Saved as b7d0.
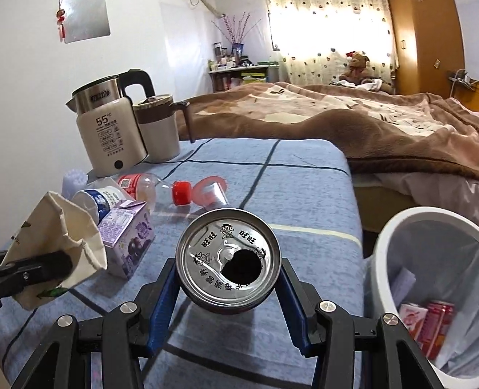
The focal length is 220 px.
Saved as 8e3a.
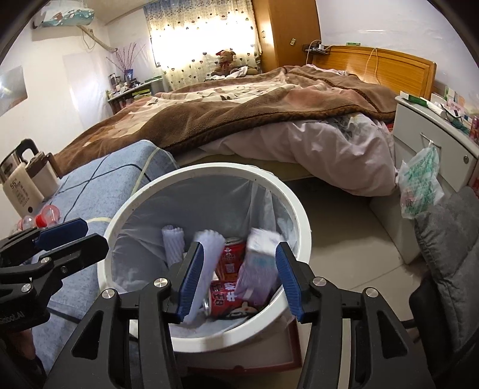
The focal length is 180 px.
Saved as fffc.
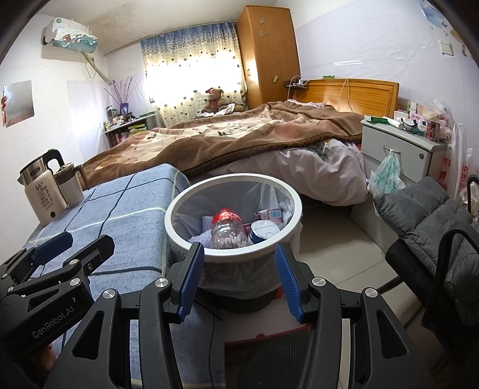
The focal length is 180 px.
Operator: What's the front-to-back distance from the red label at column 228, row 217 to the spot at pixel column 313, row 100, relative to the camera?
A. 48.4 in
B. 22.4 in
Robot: A. 48.4 in
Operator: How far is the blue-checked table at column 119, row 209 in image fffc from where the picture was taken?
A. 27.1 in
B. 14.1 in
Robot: B. 14.1 in
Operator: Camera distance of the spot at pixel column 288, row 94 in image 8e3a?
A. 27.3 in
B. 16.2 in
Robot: A. 27.3 in
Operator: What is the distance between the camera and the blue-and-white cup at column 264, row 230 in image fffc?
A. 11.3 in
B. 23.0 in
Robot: A. 11.3 in
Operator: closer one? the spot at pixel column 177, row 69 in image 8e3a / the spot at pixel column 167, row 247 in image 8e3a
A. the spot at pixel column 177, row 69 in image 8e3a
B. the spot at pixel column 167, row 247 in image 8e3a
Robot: B. the spot at pixel column 167, row 247 in image 8e3a
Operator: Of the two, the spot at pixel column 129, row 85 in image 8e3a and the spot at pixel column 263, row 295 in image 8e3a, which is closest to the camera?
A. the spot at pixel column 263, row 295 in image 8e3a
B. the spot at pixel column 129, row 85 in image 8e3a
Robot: A. the spot at pixel column 263, row 295 in image 8e3a
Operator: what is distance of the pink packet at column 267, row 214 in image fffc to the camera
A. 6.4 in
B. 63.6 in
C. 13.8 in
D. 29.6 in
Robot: C. 13.8 in
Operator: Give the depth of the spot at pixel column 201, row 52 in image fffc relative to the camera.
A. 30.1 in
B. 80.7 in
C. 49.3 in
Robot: B. 80.7 in
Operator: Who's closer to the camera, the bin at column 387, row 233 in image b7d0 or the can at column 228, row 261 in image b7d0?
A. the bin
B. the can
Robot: B. the can
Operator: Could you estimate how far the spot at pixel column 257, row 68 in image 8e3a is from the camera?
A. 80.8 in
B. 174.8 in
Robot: A. 80.8 in
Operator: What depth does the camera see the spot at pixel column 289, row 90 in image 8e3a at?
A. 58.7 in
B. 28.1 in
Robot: B. 28.1 in
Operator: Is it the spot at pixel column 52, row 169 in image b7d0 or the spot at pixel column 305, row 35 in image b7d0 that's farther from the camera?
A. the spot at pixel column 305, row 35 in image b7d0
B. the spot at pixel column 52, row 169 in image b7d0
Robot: A. the spot at pixel column 305, row 35 in image b7d0
